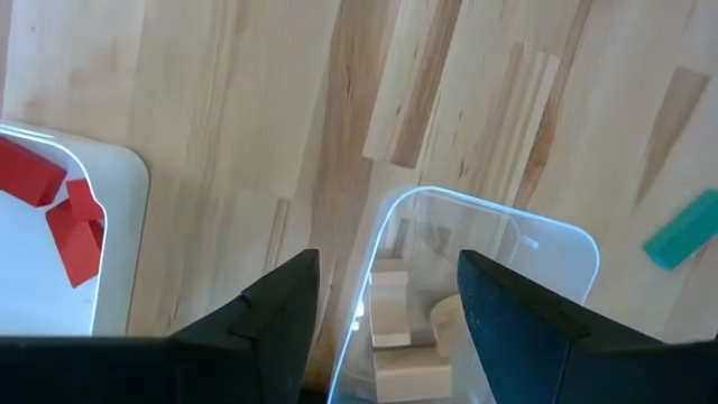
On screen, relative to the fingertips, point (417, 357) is lower.
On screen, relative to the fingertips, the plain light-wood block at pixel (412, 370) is lower.
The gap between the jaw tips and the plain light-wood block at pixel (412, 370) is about 0.213 m.
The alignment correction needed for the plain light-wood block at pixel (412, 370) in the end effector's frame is 0.030 m right and 0.167 m down.
